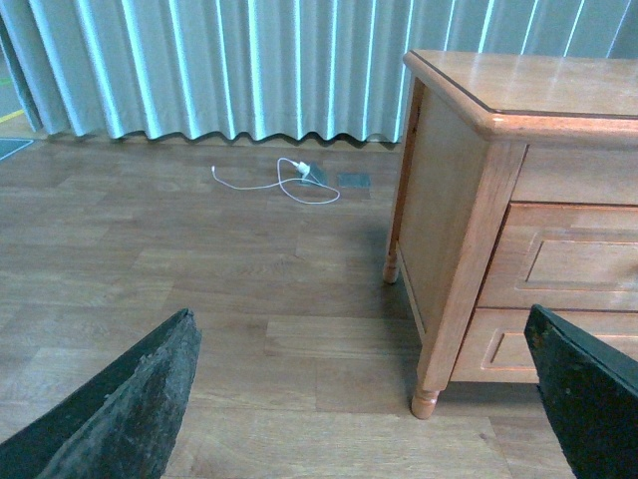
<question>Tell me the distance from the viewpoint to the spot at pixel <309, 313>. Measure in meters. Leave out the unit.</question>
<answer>0.871</answer>
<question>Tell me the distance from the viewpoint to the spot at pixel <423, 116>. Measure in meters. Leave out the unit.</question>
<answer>0.662</answer>
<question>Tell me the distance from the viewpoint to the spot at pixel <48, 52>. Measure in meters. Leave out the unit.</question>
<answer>1.449</answer>
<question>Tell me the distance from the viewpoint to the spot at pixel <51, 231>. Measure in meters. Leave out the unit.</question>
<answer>1.095</answer>
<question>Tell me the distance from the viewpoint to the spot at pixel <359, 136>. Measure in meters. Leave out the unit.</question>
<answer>1.683</answer>
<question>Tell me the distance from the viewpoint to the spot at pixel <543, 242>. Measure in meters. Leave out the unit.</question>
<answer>0.447</answer>
